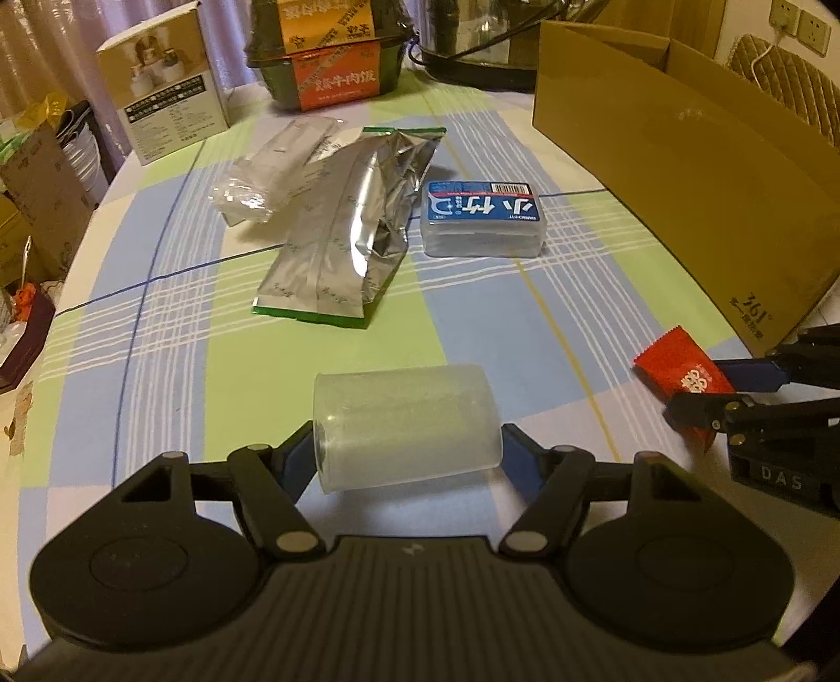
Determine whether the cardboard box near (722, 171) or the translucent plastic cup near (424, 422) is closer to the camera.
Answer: translucent plastic cup
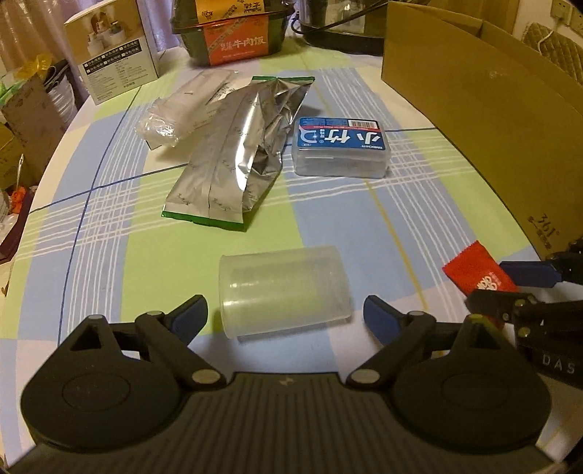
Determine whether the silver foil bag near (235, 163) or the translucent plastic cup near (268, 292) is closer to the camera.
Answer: translucent plastic cup
